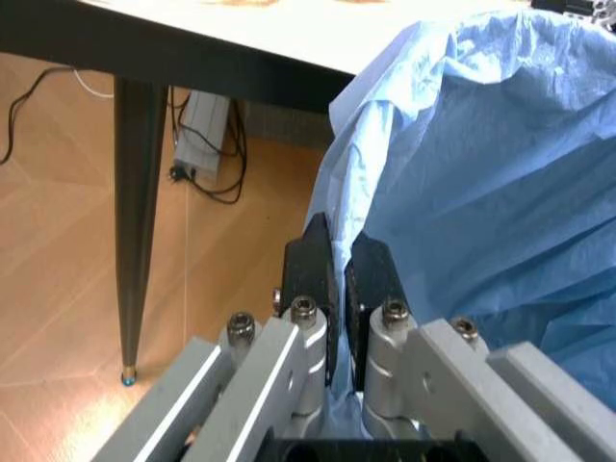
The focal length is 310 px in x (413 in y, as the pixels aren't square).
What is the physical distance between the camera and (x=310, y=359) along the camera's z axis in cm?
8.7

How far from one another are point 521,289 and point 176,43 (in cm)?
26.5

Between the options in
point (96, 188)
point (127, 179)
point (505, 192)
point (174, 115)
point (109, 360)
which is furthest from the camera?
point (174, 115)

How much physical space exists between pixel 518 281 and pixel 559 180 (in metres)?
0.057

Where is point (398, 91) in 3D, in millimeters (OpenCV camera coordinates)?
(36, -40, 119)

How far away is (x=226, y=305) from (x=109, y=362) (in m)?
0.303

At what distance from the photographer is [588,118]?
0.165 metres

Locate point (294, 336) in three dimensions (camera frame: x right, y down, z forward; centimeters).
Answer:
(-0.3, 2.0, 7.8)

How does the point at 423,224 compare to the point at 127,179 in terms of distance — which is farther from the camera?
the point at 127,179

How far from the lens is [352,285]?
10.2 centimetres

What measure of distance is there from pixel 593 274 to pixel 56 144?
1174mm

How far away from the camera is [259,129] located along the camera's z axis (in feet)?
3.850

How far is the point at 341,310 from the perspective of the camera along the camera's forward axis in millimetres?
108

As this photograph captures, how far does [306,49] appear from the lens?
228 mm

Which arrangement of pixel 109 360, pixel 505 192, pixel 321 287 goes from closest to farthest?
pixel 321 287, pixel 505 192, pixel 109 360

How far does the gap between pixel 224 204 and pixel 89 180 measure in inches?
15.19

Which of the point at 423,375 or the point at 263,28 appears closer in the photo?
the point at 423,375

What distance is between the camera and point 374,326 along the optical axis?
8.8 cm

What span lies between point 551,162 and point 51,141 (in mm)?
1155

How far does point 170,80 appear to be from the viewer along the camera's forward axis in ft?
0.731

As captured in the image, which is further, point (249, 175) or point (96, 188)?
point (249, 175)

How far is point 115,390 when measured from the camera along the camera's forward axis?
2.427 feet

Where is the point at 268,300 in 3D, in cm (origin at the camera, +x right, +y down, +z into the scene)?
(-11.5, 15.8, 95.7)
